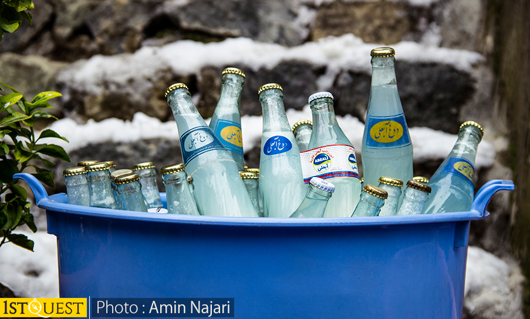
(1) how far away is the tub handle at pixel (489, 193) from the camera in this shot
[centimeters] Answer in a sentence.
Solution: The distance between the lens and the tub handle at pixel (489, 193) is 55.8 centimeters.
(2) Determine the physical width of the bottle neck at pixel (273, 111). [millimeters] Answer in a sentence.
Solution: The bottle neck at pixel (273, 111) is approximately 27 millimeters in width.
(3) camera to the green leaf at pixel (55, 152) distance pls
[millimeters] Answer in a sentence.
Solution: Along the camera's viewing axis, the green leaf at pixel (55, 152) is 703 millimeters out.
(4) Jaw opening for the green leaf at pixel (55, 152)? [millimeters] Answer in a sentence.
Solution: A gripper closing on the green leaf at pixel (55, 152) needs an opening of about 16 millimeters.
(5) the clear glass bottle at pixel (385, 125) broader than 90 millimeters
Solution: No
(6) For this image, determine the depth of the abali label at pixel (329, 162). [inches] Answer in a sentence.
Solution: The abali label at pixel (329, 162) is at a depth of 24.2 inches.
